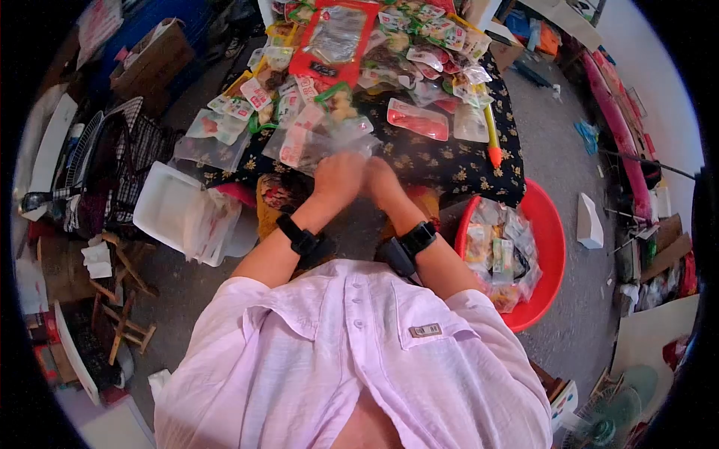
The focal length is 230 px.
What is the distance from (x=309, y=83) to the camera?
39.8 centimetres

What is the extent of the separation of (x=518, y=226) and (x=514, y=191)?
535 millimetres

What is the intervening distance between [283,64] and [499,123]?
54.0cm

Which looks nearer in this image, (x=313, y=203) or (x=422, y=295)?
(x=422, y=295)

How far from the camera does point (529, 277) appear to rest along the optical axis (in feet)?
2.726

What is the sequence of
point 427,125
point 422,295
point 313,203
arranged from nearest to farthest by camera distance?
point 422,295 < point 313,203 < point 427,125

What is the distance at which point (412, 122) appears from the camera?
45.2cm

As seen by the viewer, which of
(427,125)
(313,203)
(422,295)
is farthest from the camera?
(427,125)

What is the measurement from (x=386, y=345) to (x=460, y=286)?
0.181 meters

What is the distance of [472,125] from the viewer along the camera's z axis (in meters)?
0.444

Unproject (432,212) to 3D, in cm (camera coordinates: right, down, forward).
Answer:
(14.8, -2.6, 45.8)

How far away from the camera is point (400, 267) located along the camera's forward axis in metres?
0.359

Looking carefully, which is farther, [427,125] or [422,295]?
[427,125]

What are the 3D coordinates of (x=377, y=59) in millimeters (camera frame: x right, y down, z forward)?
(36, -359, 403)

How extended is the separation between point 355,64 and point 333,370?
52.9 cm

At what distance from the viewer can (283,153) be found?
417 mm

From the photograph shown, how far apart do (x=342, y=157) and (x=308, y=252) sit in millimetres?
162

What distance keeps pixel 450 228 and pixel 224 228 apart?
835 mm

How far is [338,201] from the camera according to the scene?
34.5cm

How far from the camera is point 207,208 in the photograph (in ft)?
1.706

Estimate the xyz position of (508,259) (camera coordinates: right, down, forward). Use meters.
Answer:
(0.625, 0.146, 0.823)

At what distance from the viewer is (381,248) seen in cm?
36.9
